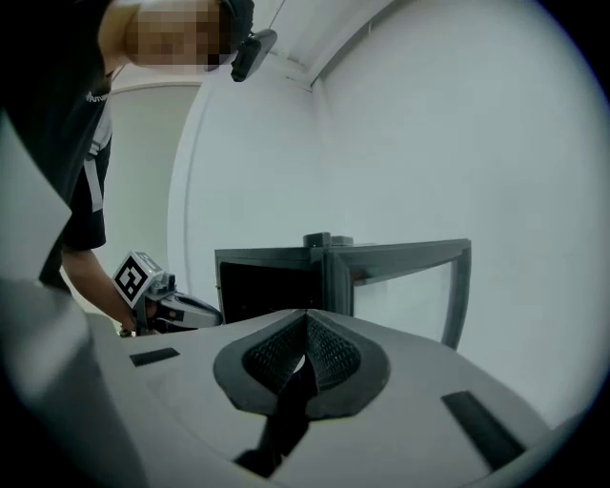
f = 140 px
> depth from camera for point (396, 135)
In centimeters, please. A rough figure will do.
Approx. 59 cm.
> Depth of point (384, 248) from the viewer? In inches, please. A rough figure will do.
Approx. 5 in.
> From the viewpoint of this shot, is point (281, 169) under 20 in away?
No.
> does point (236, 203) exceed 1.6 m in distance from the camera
No.
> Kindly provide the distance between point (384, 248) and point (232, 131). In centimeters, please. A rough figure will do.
Approx. 111 cm.
